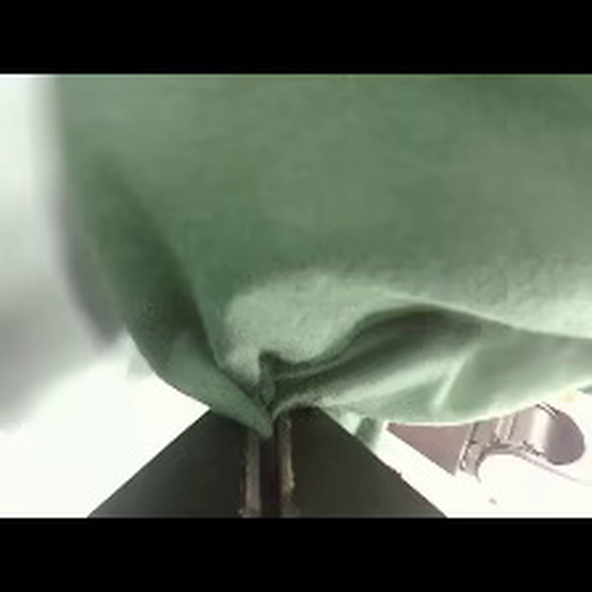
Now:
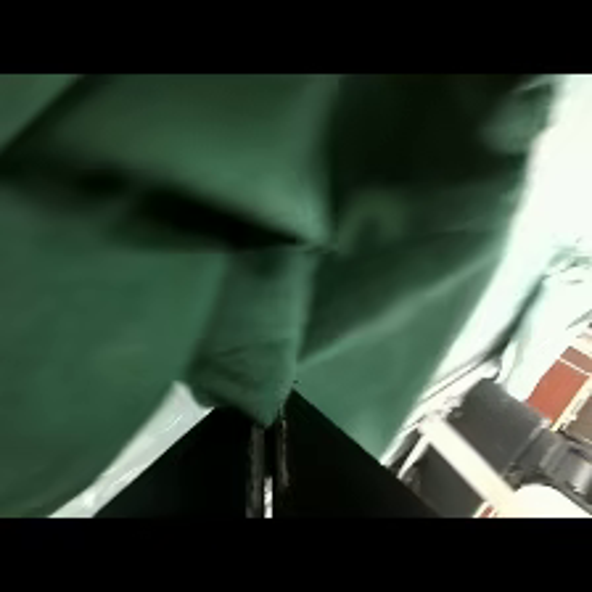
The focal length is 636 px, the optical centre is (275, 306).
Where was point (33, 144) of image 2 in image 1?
out of view
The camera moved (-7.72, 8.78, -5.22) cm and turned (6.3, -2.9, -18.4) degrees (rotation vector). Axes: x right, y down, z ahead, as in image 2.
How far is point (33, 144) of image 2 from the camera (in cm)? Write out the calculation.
In image 1: out of view, so can't triangulate
Estimated depth ≈ 12.7 cm
